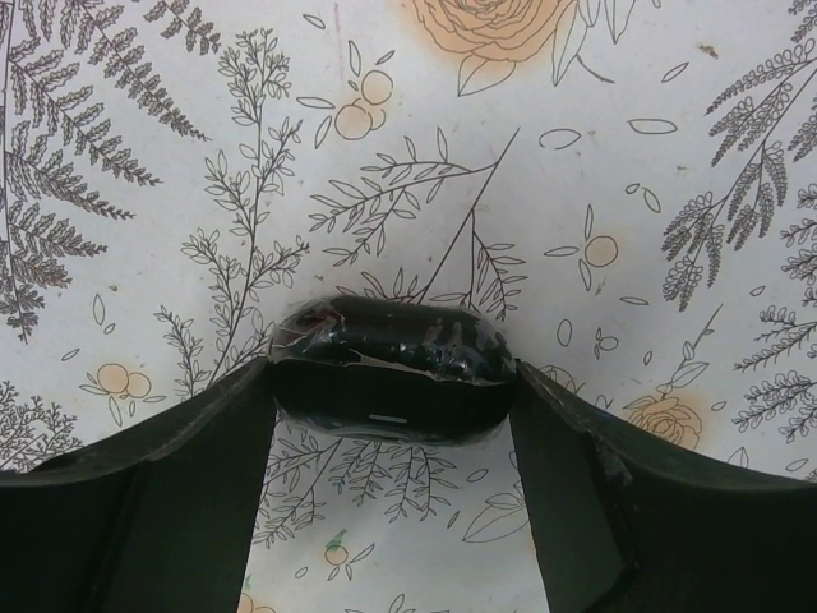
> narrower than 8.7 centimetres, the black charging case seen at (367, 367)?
Yes
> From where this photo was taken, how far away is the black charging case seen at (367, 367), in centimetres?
12.3 centimetres
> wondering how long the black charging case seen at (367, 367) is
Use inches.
2.5 inches
